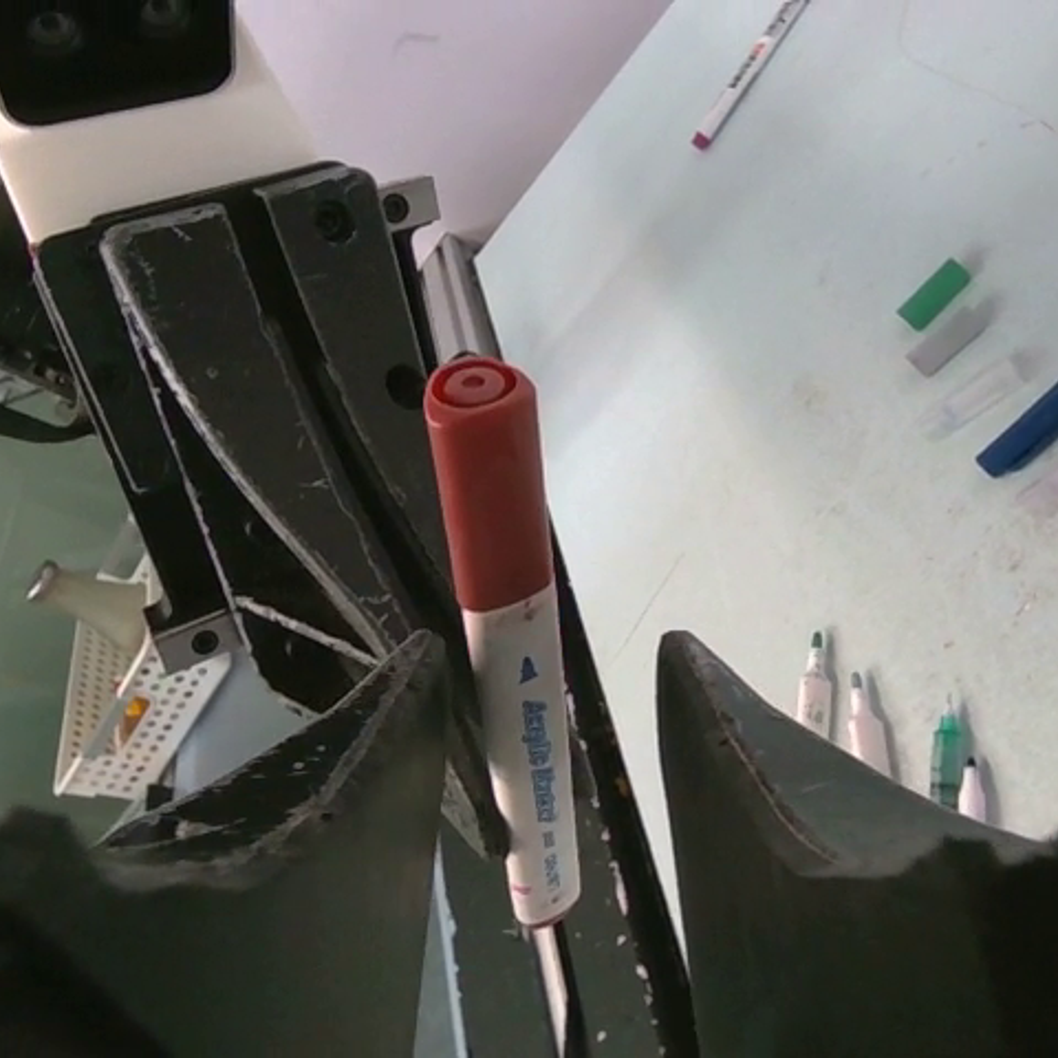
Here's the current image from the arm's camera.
(1) Can you estimate how wide the red cap located at (479, 395) actually is in centimeters?
Solution: Approximately 1.2 centimeters.
(2) Guess how far the blue pen cap located at (1056, 413) is from the lens. I need it in centimeters.
Solution: 33.2 centimeters or so.
(3) I need the length of the red cap located at (479, 395). I need it in centimeters.
Solution: Probably 3.1 centimeters.
